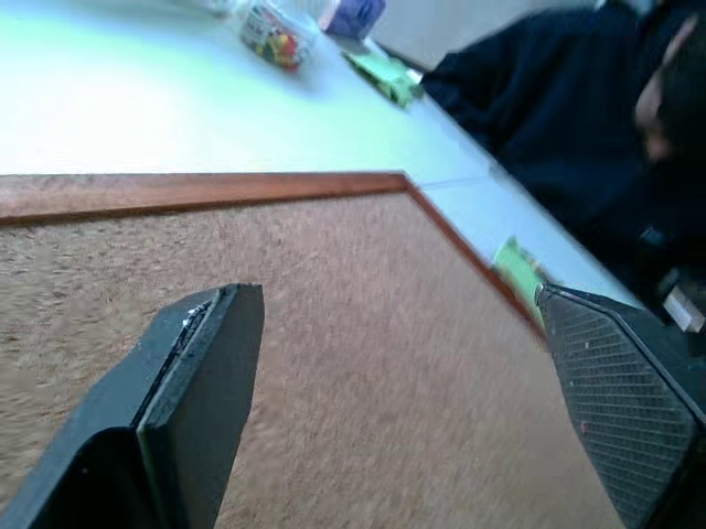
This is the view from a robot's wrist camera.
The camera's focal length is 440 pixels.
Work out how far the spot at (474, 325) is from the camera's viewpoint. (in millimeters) 248 mm
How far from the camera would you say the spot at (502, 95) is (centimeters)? 77.6 cm
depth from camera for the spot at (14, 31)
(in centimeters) 20.1 cm
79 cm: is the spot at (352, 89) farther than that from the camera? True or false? False
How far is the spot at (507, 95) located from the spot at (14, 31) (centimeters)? 73.7 cm
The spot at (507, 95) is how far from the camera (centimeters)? 76.5 cm
